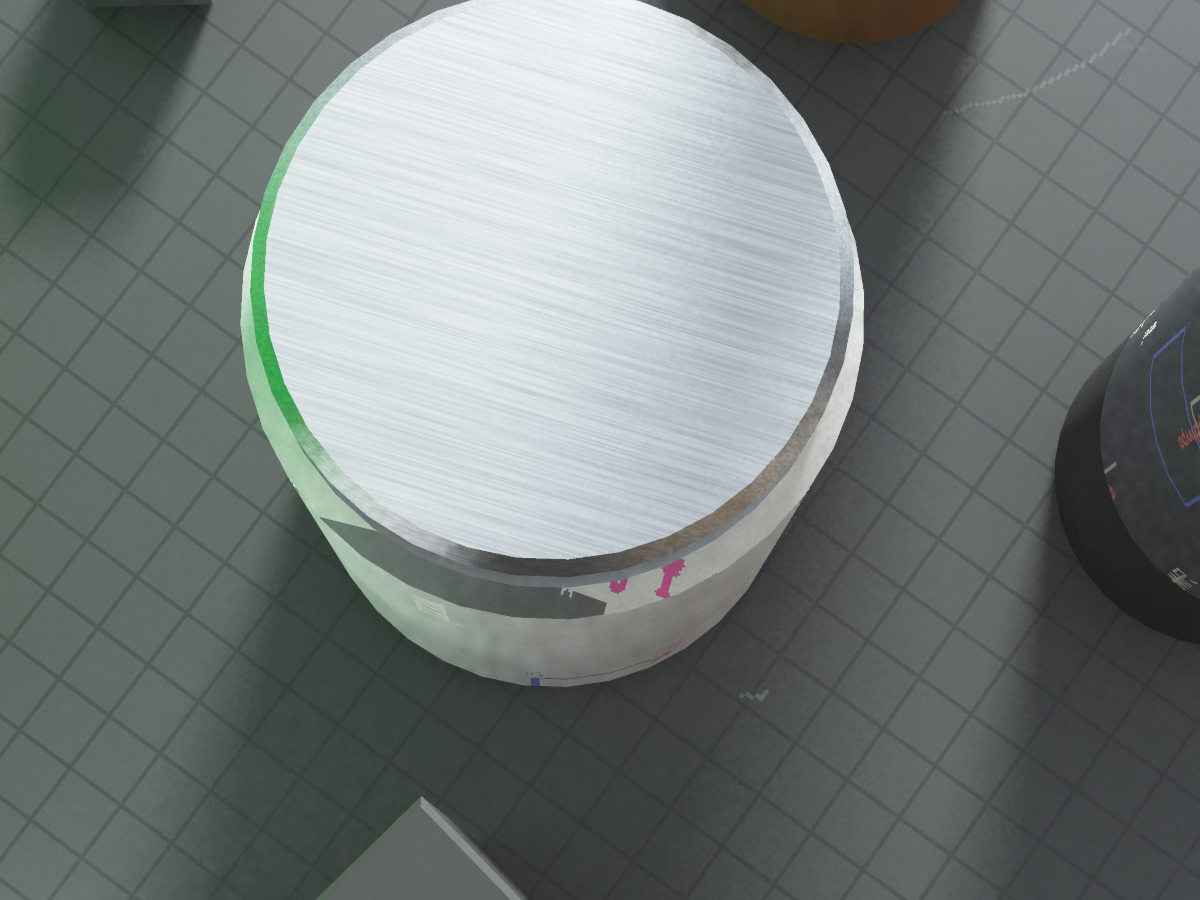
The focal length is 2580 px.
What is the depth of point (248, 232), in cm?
46.9
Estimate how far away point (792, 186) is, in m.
0.333
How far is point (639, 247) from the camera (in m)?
0.332
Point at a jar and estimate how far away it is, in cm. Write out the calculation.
Position in the image: (552, 330)
Edges: (277, 165), (808, 487)
Size in the image = sqrt((808 - 277)^2 + (487 - 165)^2) = 621 px
Real size: about 8.2 cm
Depth = focal length * real size / size in the image = 2580 * 8.2 / 621 = 34.1 cm
